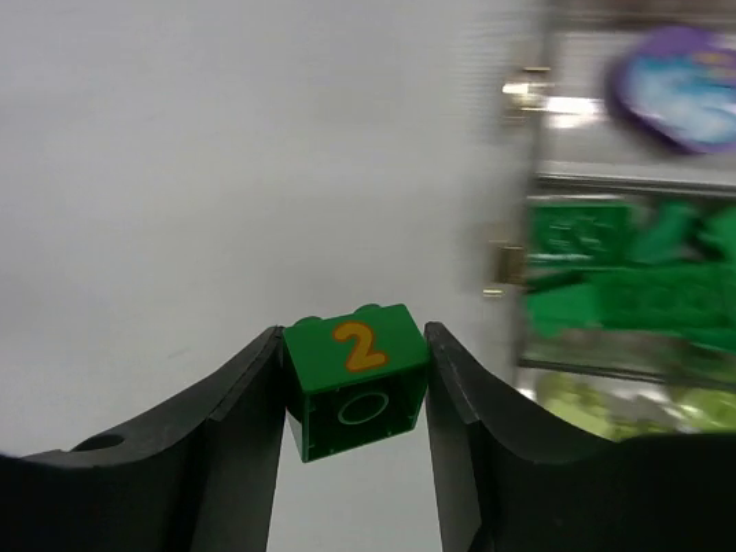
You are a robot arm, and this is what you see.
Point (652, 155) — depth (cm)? about 26.3 cm
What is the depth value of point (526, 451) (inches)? about 2.5 in
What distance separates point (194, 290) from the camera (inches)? about 13.2 in
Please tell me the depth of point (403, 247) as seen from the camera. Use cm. about 30.2 cm
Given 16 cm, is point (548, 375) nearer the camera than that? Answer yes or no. no
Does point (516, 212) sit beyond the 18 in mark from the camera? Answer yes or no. no
